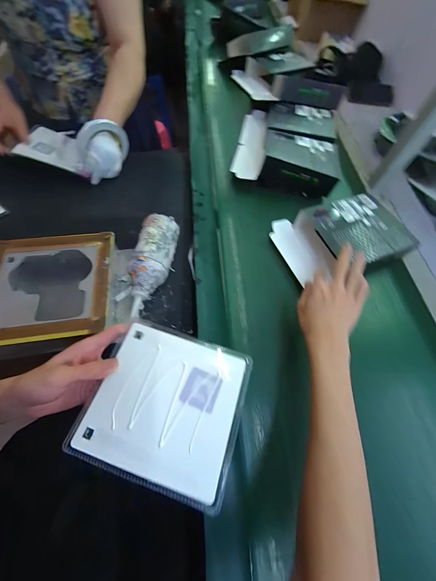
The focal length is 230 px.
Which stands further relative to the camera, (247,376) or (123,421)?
(247,376)

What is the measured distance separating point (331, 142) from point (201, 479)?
0.742m

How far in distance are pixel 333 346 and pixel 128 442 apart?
271 millimetres

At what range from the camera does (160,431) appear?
0.246 metres

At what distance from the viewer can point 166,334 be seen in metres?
0.303

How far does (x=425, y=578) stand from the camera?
317 mm

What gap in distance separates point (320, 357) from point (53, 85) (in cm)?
86.8

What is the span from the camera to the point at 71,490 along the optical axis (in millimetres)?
323

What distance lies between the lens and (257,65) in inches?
31.63

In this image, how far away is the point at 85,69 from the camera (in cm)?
57.0

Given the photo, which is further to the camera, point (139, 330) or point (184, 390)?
point (139, 330)

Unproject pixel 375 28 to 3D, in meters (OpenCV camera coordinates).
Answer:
(0.895, -1.487, 1.290)

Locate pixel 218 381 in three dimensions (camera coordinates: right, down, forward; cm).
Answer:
(0.0, 11.2, 27.9)

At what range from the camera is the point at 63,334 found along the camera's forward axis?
34.1cm

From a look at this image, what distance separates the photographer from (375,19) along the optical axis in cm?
125.6

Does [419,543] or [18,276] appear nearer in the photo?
[419,543]

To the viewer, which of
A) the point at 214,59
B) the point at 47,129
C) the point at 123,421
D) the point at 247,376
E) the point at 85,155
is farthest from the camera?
the point at 214,59

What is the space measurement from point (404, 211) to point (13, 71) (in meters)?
1.027

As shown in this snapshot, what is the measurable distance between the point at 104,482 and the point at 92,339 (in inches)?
8.76

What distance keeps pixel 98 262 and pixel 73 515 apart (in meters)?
0.361

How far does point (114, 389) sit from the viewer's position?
0.875ft

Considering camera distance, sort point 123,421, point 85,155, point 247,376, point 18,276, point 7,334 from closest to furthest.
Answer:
1. point 123,421
2. point 247,376
3. point 7,334
4. point 18,276
5. point 85,155

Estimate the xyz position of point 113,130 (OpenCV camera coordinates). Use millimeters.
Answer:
(-232, -355, 505)
